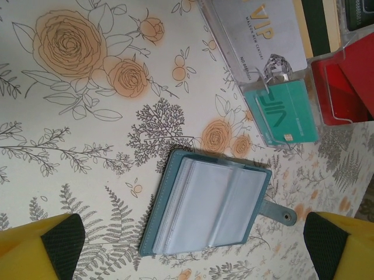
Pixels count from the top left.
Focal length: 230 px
How deep is the white card at <257, 35> relative to the fingertips, in the gripper's pointing direction (metres)? Answer: 0.131
Could you tell me how far to the left or right the white card at <257, 35> is from the fingers (metres)? Count right as positive. Answer: 0.053
I need the approach-axis distance from the fingertips to the teal card at <280, 117>. Report lengths in metres. Answer: 0.157
For the teal card at <280, 117>, what's the left/right correction for the gripper (metres)? Positive means right. Answer: 0.094
Using the camera on the wrist, should the hand be nudged up or down to point right at the white card at <257, 35>? Answer: up
